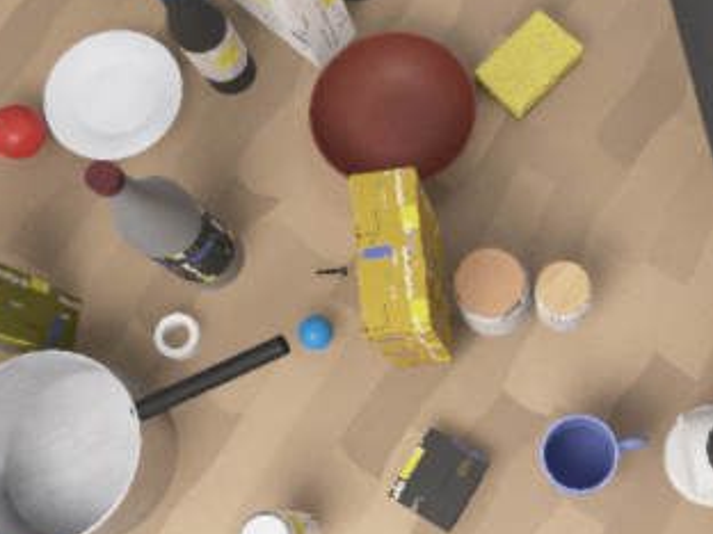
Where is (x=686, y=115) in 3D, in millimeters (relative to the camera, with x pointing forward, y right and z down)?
(1197, 389, -181)

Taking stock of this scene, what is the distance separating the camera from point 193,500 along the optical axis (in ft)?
3.942

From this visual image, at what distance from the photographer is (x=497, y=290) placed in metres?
1.080

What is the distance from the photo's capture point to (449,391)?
1.175m

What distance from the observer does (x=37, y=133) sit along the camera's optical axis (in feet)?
4.261

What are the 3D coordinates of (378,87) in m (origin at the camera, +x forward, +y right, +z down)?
(1.270, 0.028, -0.215)

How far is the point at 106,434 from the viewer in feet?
4.048

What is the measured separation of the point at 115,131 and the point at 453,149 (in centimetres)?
40.8

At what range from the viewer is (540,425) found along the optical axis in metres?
1.146

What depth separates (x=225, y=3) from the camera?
1.340 metres

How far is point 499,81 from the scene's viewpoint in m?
1.219

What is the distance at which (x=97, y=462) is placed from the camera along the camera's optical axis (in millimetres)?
1228

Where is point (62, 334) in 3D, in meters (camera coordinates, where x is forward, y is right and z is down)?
(1.242, -0.318, 0.075)
